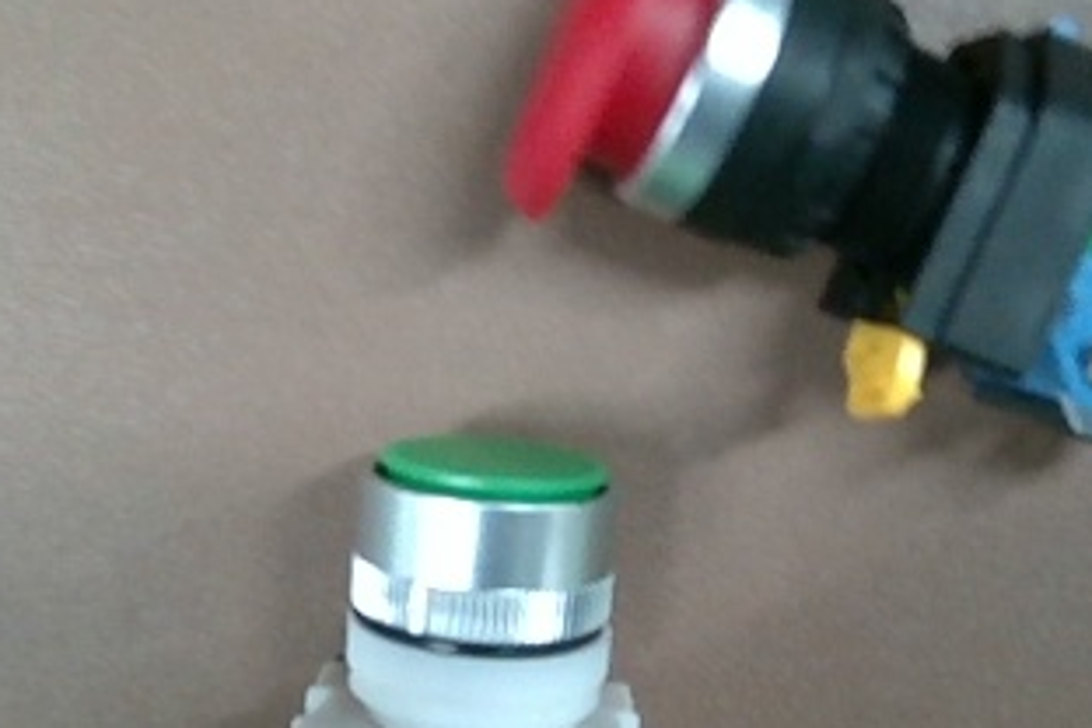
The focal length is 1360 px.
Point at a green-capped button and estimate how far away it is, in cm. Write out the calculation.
Location: (453, 463)
Edge pixels: (379, 458), (605, 478)
Size in pixels = √((605 − 379)² + (478 − 458)²) = 227 px
True size ≈ 2.3 cm
Distance from the camera = focal length × true size / size in pixels = 1360 × 2.3 / 227 = 13.8 cm
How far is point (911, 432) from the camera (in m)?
0.157
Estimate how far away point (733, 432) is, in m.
0.156
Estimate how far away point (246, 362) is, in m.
0.154
